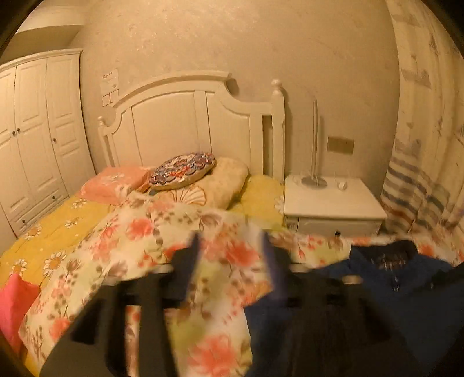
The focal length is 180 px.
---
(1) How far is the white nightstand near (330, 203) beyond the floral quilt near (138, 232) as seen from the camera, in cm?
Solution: 39.7 centimeters
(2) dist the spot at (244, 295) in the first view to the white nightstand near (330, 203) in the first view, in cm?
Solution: 65.0 centimeters
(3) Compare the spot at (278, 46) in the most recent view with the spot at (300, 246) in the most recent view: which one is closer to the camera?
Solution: the spot at (300, 246) in the most recent view
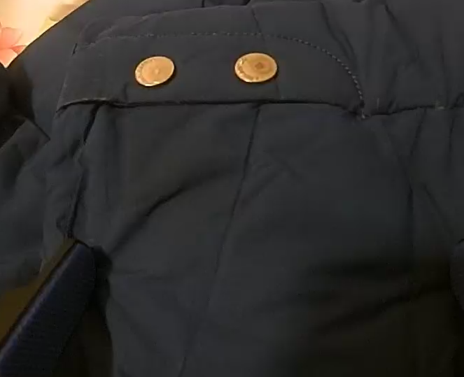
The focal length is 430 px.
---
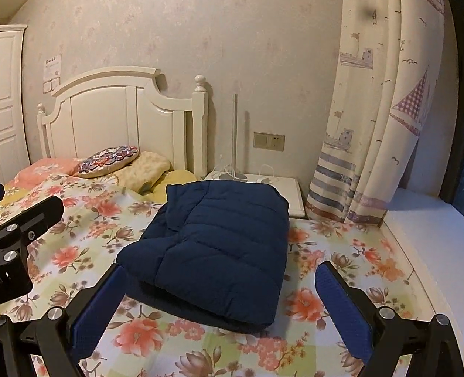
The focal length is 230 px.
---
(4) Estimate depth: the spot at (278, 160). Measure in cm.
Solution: 128.1 centimeters
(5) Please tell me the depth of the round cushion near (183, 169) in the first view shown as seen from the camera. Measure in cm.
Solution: 83.2 centimeters
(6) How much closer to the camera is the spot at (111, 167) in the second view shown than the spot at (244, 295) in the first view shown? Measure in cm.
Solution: 14.1 centimeters
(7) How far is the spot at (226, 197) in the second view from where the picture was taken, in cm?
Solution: 11.7 centimeters
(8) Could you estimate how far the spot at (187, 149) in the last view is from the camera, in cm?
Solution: 132.5 centimeters
